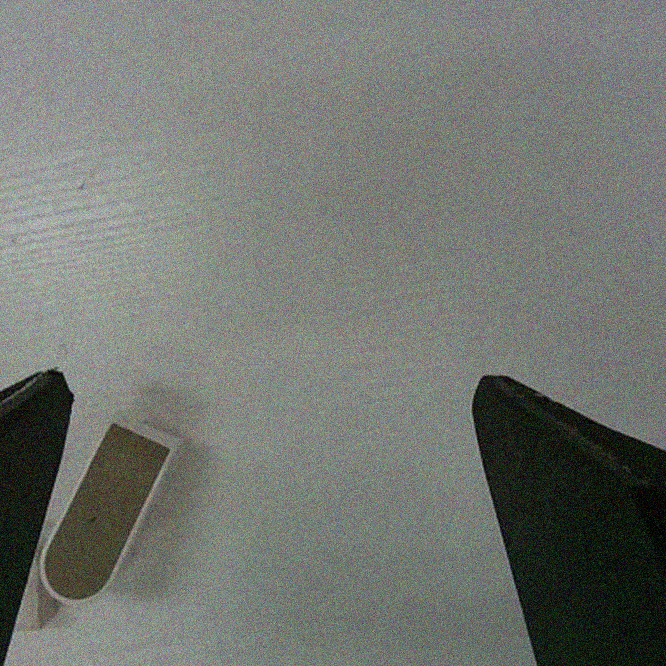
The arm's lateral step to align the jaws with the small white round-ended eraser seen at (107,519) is 5.5 centimeters left.
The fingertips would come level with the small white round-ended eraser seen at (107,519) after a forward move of 1.3 centimeters.
